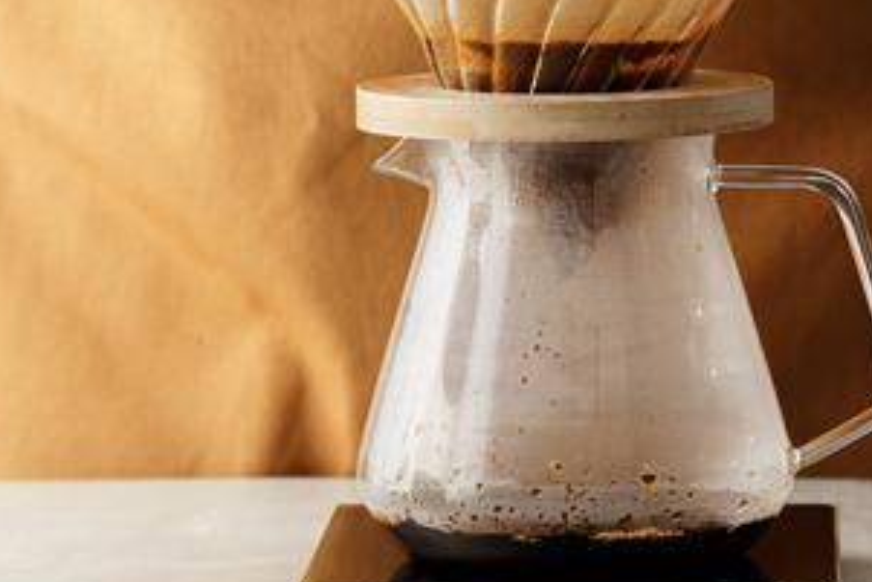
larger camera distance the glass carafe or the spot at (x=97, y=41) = The spot at (x=97, y=41).
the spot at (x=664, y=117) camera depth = 104.5 cm.
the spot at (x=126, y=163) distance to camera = 148.5 cm.
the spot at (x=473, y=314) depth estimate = 106.7 cm.
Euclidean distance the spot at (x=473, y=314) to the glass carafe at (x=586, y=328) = 3.5 cm.
